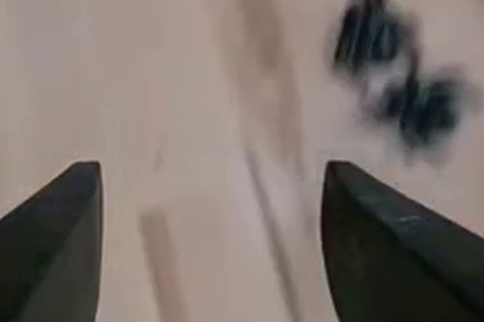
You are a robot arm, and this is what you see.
Q: What depth does the camera see the black spider @ (377, 36) at? No need to be exact.
A: Roughly 20 cm
Q: Am I right that the black spider @ (377, 36) is wider than 6 cm?
A: No
